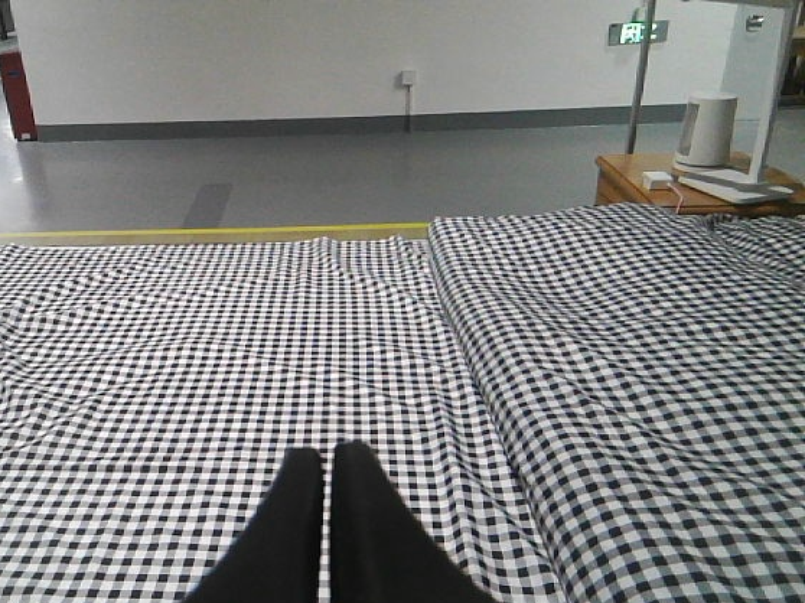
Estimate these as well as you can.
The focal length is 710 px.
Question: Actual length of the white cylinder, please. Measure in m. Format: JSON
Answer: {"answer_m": 0.18}

